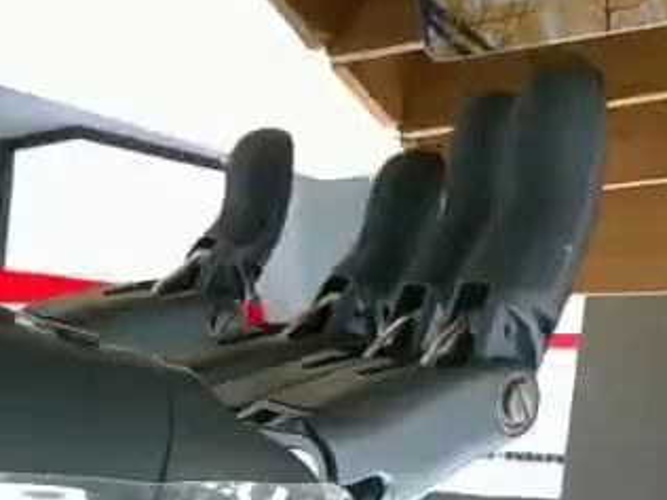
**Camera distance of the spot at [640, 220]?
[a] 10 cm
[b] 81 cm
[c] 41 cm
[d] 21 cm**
[d]

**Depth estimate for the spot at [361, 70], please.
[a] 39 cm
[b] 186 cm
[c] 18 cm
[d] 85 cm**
[c]

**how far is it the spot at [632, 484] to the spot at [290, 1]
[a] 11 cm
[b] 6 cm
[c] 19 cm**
[c]

